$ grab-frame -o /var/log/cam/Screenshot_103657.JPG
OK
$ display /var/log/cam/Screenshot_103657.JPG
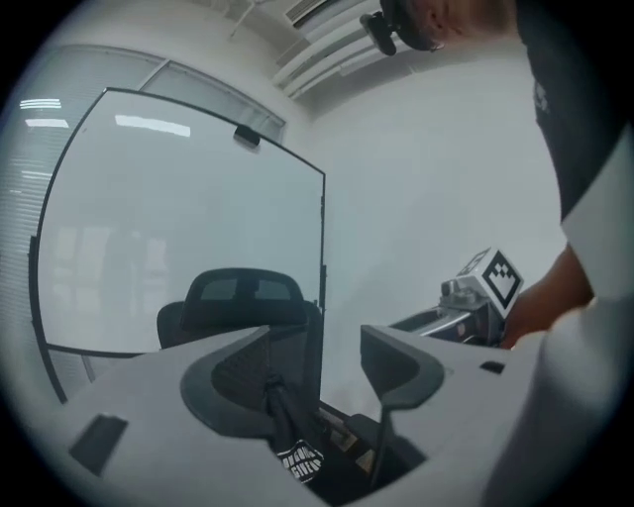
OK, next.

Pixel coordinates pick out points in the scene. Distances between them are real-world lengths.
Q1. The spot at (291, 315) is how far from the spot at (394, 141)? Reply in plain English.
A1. Roughly 106 centimeters in a straight line.

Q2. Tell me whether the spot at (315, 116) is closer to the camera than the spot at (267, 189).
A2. No

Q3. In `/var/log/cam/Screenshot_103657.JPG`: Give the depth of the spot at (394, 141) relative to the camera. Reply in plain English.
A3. 72 centimeters, roughly.

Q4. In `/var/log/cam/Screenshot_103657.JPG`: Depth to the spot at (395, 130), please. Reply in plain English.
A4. 71 centimeters or so.

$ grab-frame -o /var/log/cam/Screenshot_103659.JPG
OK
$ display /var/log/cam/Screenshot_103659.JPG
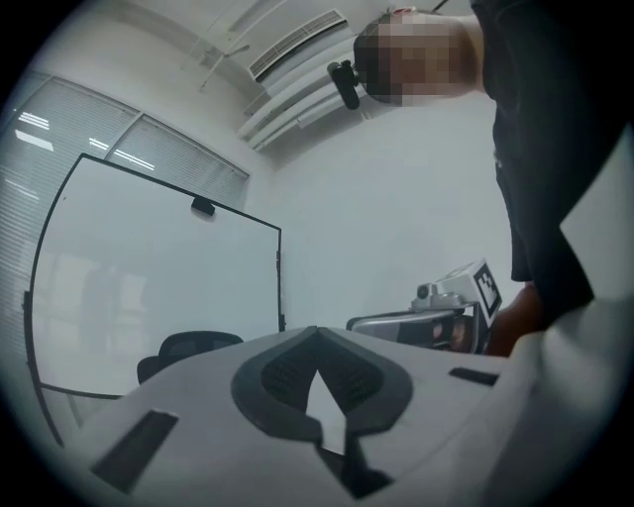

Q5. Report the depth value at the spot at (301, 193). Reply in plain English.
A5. About 117 centimeters from the camera.

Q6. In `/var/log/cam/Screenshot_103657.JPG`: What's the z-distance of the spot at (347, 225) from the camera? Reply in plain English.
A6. It's roughly 89 centimeters from the lens.

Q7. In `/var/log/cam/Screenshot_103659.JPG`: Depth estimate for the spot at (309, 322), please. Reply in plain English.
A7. Roughly 88 centimeters.

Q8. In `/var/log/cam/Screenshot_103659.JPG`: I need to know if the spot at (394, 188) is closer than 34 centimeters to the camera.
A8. No

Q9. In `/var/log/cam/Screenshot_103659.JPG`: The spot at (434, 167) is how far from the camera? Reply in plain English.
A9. 65 centimeters or so.

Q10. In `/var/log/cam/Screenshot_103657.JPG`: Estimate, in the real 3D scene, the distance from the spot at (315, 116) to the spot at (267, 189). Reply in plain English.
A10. Somewhere around 127 centimeters.

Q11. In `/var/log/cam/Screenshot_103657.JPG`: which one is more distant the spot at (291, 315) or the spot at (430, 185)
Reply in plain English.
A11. Looks like the spot at (430, 185).

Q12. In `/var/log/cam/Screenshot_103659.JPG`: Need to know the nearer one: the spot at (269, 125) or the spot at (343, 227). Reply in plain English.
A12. Pretty sure it's the spot at (343, 227).

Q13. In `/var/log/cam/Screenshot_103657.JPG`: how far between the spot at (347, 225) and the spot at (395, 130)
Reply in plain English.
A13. ~70 centimeters

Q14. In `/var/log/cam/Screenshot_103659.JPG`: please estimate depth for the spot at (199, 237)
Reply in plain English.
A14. Its depth is about 57 centimeters.

